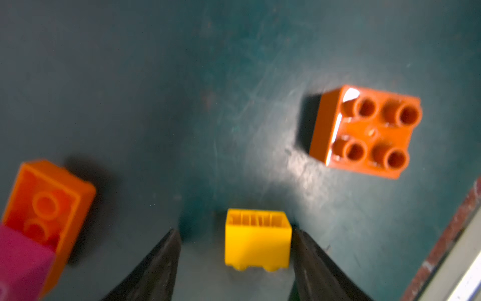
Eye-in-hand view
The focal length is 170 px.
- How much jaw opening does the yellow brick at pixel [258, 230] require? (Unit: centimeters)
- I'd put it at 3.1 centimeters.
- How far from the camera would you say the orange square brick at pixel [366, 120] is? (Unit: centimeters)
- Roughly 6.6 centimeters.
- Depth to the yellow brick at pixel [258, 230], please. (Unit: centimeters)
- The camera is 7.9 centimeters from the yellow brick at pixel [258, 230].
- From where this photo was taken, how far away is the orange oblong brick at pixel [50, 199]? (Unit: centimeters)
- It's 8.1 centimeters away.
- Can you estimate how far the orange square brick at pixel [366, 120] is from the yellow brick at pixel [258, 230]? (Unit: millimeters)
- Estimated: 63 millimeters.
